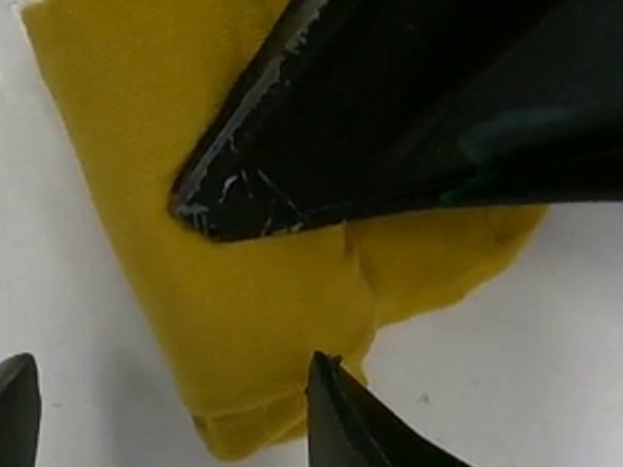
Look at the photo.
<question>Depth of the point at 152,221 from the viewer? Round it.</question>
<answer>That's 6 inches.</answer>
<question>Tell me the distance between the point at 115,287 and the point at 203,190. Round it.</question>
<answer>Somewhere around 2 inches.</answer>
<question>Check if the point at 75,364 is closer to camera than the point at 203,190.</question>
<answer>No.</answer>
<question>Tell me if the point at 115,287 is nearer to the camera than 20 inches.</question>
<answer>Yes.</answer>
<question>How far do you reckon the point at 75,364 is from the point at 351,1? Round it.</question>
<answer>Straight line: 4 inches.</answer>
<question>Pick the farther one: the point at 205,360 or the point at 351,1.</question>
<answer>The point at 205,360 is more distant.</answer>
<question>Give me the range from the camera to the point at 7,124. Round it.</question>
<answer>I'd estimate 7 inches.</answer>
